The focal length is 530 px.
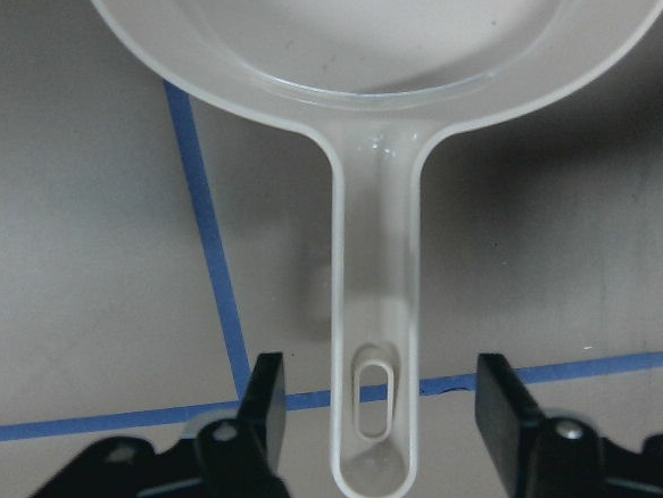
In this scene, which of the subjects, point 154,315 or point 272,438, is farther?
point 154,315

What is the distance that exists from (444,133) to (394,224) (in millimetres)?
36

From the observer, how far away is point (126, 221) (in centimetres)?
26.0

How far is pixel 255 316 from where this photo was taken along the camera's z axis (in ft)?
0.893

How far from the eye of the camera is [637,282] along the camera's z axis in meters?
0.260

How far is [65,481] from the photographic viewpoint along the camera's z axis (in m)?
0.092

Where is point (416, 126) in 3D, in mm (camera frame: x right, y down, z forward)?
(30, -42, 184)

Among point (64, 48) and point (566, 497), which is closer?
point (566, 497)

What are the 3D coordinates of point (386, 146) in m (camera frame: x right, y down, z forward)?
(0.019, -0.036, 0.186)

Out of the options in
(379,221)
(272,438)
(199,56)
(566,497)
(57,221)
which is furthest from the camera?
(57,221)

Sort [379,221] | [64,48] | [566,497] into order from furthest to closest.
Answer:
[64,48], [379,221], [566,497]

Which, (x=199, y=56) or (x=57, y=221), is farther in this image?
(x=57, y=221)

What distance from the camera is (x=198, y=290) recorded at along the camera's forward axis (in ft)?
0.883

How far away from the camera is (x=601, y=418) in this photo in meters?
0.284

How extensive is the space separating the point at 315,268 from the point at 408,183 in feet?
0.304

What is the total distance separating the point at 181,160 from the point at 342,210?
0.103 metres

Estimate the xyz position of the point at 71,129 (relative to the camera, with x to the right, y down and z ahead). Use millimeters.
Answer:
(-120, -55, 248)

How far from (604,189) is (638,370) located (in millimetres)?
101

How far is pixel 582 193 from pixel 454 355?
0.102 metres

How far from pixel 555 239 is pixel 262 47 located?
16.3 centimetres

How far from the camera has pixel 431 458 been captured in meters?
0.294

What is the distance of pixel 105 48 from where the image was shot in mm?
237

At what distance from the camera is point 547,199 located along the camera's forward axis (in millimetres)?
250
